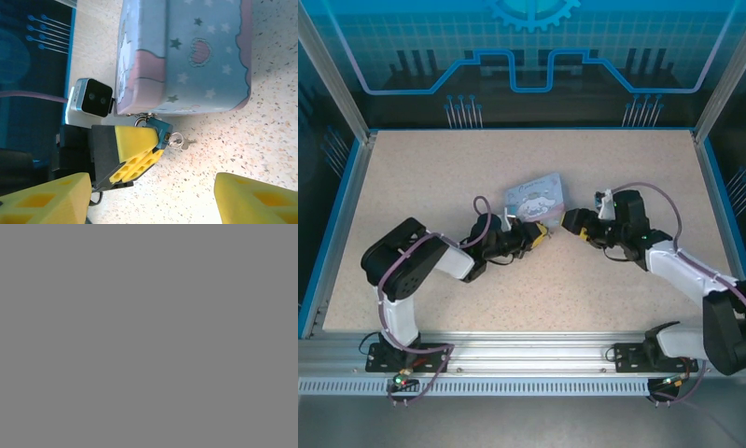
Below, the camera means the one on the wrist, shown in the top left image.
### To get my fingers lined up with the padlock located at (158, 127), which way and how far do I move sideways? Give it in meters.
0.006 metres right, roughly.

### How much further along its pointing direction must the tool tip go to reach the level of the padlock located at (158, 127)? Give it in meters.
0.078 metres in the pointing direction.

